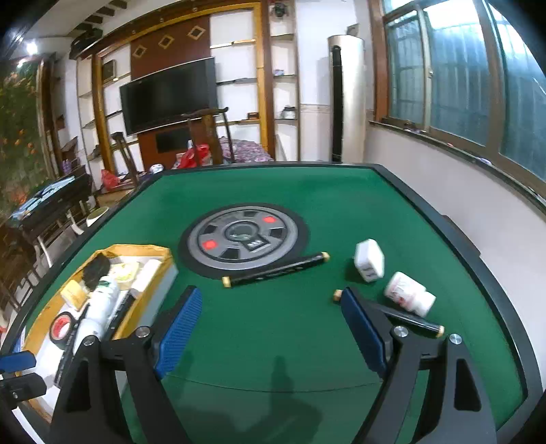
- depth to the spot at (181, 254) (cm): 32.6
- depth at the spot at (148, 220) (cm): 43.0
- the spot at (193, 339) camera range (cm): 19.9
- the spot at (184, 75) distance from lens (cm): 160.6
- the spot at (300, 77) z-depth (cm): 176.7
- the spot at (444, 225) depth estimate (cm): 34.5
